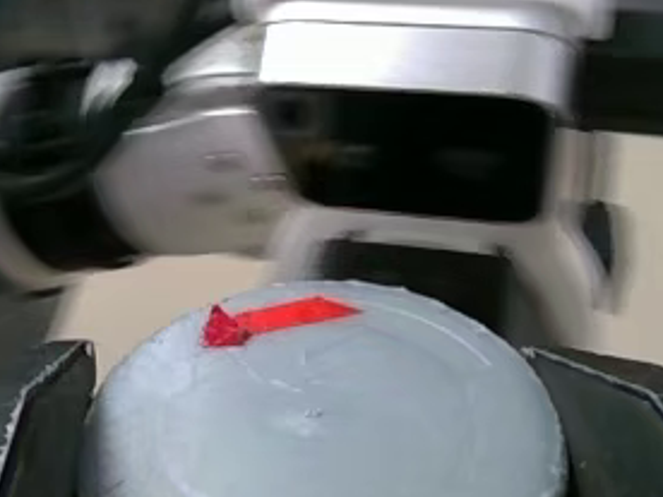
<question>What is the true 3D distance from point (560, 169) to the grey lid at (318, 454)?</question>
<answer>The distance is about 0.070 m.</answer>
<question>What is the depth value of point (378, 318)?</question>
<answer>Roughly 0.103 m from the viewpoint.</answer>
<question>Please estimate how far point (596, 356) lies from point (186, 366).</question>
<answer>About 0.040 m, straight-line.</answer>
